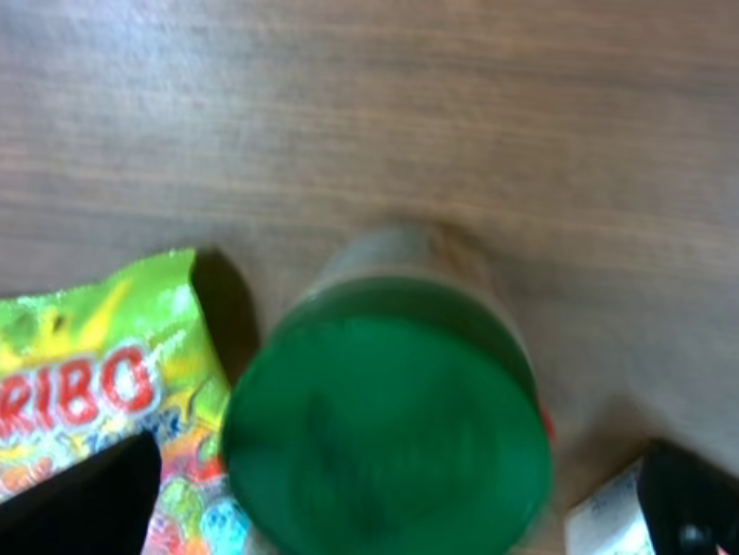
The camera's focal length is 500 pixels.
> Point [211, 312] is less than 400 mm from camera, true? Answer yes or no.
Yes
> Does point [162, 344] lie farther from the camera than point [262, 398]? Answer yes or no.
Yes
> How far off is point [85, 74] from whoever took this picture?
168 mm or so.
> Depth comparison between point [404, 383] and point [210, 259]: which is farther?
It would be point [210, 259].
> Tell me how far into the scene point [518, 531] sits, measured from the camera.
About 92 mm.
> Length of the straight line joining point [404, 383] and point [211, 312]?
Roughly 119 mm.
